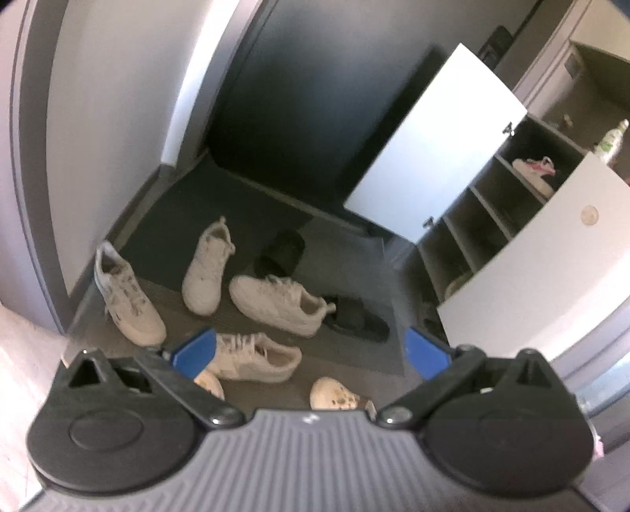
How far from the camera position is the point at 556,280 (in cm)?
58.8

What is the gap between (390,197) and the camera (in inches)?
43.48

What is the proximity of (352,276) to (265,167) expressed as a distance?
0.59m

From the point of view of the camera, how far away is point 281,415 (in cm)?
6.2

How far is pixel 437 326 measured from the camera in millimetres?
1151

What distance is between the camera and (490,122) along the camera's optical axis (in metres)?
0.85

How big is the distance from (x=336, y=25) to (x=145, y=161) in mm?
832

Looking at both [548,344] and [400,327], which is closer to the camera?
[548,344]

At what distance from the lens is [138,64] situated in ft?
1.35

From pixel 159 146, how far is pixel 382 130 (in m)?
0.87

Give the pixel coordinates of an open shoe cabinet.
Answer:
[484,221]

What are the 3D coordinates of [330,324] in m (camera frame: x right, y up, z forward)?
(0.054, -0.199, 0.912)

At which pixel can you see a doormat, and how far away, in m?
(366, 355), 0.910 m

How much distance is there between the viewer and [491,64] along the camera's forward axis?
858 mm

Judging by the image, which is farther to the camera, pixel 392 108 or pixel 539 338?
pixel 392 108

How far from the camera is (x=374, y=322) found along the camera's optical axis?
98.5 centimetres

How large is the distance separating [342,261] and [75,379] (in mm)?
1140

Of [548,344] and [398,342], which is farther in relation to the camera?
[398,342]

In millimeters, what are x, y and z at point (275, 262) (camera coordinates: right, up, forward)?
(-121, -2, 932)
